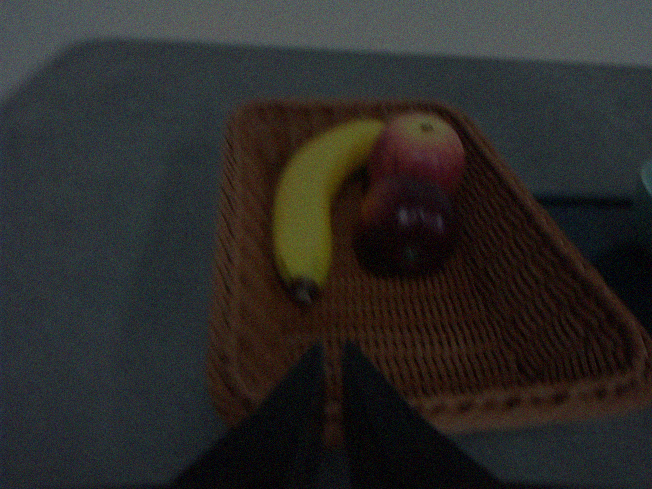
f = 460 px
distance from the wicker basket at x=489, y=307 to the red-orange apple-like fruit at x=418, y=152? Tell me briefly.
~11.1cm
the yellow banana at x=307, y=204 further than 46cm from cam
No.
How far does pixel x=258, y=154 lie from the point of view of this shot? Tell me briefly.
Looks like 34.7cm.
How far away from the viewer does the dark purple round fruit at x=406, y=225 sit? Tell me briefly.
Somewhere near 27.1cm.
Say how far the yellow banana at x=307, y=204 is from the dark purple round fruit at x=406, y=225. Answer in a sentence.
They're about 6.3cm apart.
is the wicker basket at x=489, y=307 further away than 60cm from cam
No.
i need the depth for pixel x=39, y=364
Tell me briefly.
Somewhere near 24.5cm.
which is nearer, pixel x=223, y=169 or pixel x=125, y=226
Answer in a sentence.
Pixel x=223, y=169 is nearer.
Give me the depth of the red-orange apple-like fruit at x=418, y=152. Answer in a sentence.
Its depth is about 31.0cm.
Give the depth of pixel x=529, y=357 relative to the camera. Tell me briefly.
Estimated at 25.4cm.
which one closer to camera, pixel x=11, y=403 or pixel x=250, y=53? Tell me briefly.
Looks like pixel x=11, y=403.
